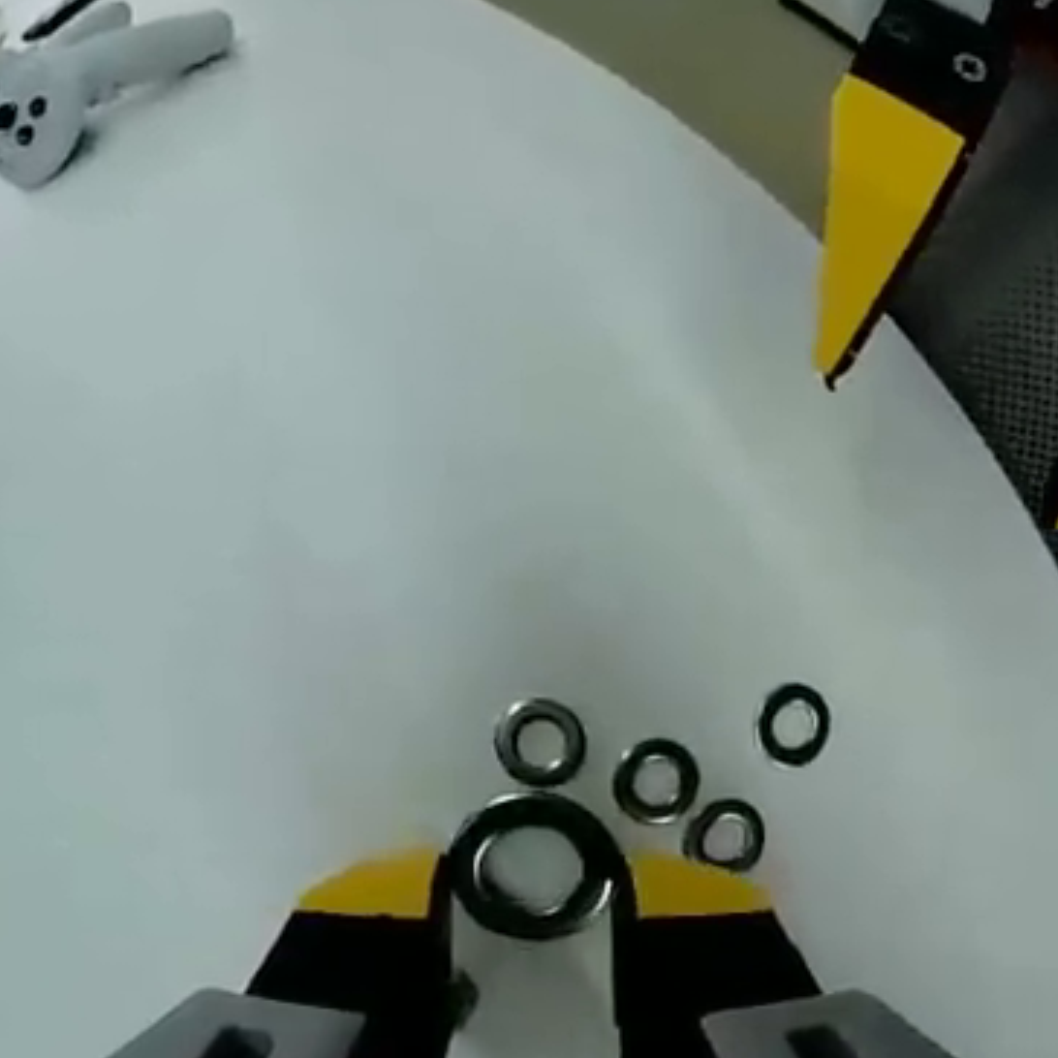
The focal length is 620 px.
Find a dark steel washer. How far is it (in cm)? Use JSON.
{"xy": [533, 713], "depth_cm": 13.3}
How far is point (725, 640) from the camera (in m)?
0.134
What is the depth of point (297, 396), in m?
0.149
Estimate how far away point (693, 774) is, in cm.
12.9
